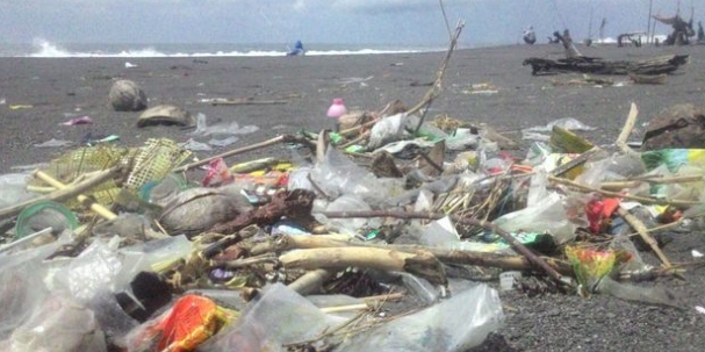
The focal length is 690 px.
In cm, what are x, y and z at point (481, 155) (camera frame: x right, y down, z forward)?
(98, -16, 521)

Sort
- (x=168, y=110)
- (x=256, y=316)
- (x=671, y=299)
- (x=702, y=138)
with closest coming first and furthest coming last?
(x=256, y=316) < (x=671, y=299) < (x=702, y=138) < (x=168, y=110)

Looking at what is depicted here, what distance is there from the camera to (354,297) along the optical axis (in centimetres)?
296

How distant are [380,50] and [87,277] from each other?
53.0 meters

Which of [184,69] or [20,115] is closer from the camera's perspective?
[20,115]

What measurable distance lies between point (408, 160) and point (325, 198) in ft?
4.72

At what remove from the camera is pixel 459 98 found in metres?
12.5

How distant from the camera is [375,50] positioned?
5527cm

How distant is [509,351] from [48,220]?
2.50 m

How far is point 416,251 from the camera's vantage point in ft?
10.2

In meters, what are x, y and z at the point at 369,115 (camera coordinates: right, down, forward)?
(0.17, -0.58, 6.65)

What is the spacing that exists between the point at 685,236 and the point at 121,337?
9.68 ft

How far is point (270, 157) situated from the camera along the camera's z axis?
6.42m

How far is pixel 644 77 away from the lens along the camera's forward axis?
14460mm

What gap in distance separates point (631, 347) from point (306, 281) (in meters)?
1.31

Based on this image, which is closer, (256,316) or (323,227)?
(256,316)

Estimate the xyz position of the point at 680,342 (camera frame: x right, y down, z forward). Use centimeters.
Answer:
(124, 63, 256)

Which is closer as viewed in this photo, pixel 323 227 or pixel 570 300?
pixel 570 300

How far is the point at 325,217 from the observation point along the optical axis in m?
3.79

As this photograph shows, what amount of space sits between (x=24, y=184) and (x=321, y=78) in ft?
48.6

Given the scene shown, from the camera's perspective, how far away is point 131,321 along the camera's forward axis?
2599 mm

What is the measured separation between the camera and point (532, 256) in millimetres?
3129

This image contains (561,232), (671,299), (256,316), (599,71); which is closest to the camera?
(256,316)
